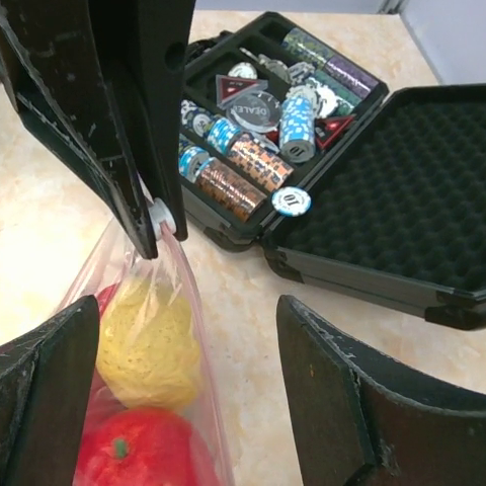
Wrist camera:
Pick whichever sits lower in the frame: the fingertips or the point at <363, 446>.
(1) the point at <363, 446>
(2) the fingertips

1

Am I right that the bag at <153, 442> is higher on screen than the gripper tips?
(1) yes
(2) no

2

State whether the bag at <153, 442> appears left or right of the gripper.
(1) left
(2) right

1

